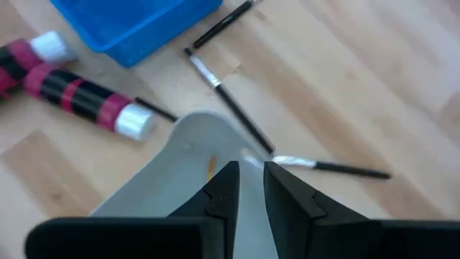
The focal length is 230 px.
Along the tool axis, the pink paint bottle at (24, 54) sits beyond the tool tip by four inches.
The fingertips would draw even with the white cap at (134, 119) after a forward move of three inches.
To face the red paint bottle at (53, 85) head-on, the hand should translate six inches left and one inch up.
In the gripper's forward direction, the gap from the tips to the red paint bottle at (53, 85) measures four inches.
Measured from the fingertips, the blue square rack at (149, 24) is six inches away.
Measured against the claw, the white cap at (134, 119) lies left.
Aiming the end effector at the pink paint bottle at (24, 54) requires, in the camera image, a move up.
